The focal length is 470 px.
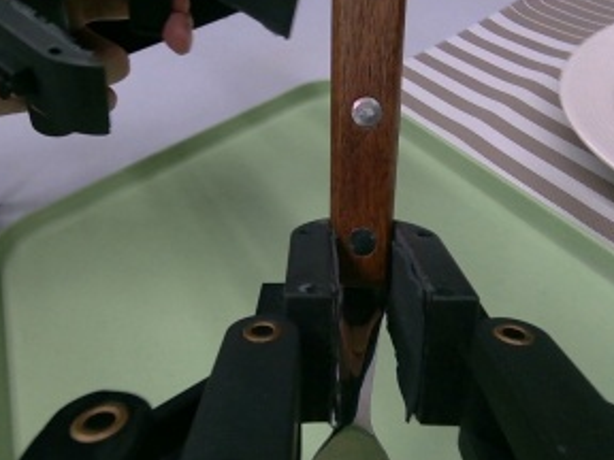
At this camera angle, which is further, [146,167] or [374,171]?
[146,167]

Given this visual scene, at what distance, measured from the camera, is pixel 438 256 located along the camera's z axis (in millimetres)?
83

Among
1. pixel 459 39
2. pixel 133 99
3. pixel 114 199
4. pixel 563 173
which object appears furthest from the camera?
pixel 133 99

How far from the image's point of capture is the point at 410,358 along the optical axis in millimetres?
79

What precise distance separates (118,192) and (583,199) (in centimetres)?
27.9

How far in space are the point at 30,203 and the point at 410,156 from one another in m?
0.265

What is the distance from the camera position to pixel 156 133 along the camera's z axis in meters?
0.362

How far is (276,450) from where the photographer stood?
4.8cm

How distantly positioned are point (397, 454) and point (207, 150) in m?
0.232

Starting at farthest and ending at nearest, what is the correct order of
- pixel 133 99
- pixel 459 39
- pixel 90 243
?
1. pixel 133 99
2. pixel 459 39
3. pixel 90 243

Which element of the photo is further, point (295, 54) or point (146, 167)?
point (295, 54)

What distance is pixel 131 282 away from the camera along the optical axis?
10.10 inches

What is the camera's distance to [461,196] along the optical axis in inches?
9.87

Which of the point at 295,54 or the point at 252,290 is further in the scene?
the point at 295,54

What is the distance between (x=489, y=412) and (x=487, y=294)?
0.498ft

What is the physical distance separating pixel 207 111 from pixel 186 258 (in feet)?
0.508

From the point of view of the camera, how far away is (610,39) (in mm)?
273

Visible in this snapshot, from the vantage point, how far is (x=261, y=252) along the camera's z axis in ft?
0.830

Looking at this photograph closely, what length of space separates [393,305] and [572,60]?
24.8 centimetres

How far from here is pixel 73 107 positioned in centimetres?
12.7

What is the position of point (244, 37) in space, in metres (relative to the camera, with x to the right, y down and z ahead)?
(-0.062, -0.191, 0.455)

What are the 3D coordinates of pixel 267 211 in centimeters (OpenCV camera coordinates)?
(-2.3, -1.1, 27.4)

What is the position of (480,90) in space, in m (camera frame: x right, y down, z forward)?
(0.121, -0.098, 0.320)
